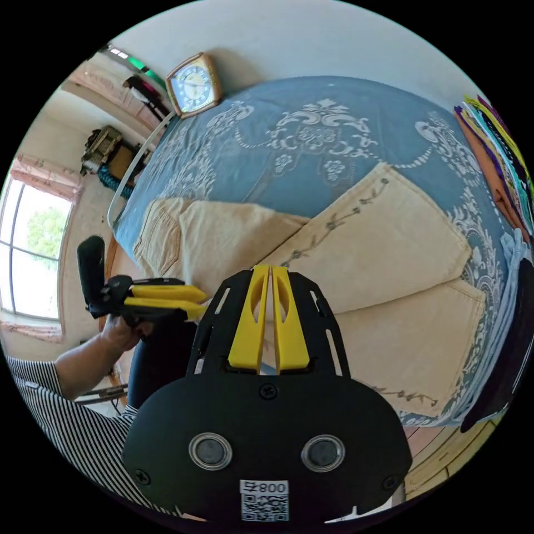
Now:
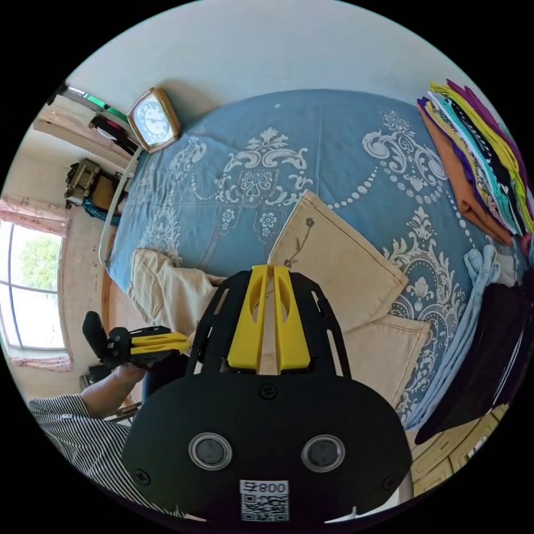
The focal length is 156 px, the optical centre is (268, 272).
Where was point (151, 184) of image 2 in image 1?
[182, 142]
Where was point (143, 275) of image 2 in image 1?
[159, 222]
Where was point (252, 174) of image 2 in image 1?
[311, 129]
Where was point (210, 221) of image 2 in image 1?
[259, 164]
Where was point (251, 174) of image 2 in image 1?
[310, 128]
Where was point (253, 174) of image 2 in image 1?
[313, 129]
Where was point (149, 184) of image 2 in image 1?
[179, 143]
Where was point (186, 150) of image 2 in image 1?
[228, 111]
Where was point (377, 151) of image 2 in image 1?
[428, 136]
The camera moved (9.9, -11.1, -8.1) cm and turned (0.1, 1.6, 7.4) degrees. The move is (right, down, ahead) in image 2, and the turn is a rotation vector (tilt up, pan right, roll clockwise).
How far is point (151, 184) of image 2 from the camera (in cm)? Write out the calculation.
Same point in image 1: (182, 142)
Lens distortion: too large to triangulate
Depth ≈ 60.5 cm
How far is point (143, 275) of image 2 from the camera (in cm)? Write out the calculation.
Same point in image 1: (159, 222)
Lens distortion: too large to triangulate
Depth ≈ 44.2 cm
